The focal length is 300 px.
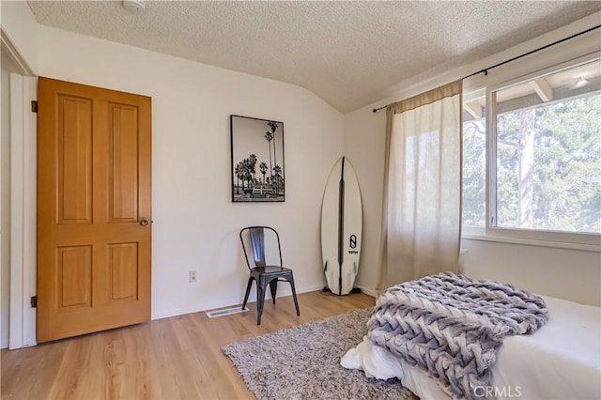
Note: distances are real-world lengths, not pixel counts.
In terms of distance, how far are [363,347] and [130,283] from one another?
194 cm

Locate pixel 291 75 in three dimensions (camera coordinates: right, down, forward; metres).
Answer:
(-0.10, -1.35, 3.21)

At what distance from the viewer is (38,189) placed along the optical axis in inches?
85.3

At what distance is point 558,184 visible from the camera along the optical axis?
210 cm

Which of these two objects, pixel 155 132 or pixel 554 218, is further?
pixel 155 132

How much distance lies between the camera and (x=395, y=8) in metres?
2.02

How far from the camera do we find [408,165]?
2955 mm

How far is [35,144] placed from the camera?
7.16 ft

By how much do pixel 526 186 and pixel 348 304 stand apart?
1.92 meters

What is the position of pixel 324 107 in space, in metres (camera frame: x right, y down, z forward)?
(0.30, -1.17, 3.72)

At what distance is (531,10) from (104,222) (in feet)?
11.2

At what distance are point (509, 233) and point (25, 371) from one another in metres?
3.47

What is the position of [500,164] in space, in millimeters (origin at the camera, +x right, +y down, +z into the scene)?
(1625, -285, 2396)

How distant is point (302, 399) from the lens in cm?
156

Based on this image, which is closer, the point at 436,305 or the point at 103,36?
the point at 436,305

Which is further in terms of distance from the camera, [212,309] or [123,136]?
[212,309]

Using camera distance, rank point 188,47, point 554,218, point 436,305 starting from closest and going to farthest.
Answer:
point 436,305
point 554,218
point 188,47

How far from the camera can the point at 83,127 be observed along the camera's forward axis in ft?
7.59

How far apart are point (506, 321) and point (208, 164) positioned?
262cm

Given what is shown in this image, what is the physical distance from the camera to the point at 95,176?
2346mm

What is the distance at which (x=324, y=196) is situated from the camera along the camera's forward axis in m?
3.68

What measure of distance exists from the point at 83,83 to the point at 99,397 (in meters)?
2.30

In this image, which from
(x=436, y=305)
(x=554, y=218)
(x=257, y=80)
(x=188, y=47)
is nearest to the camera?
(x=436, y=305)
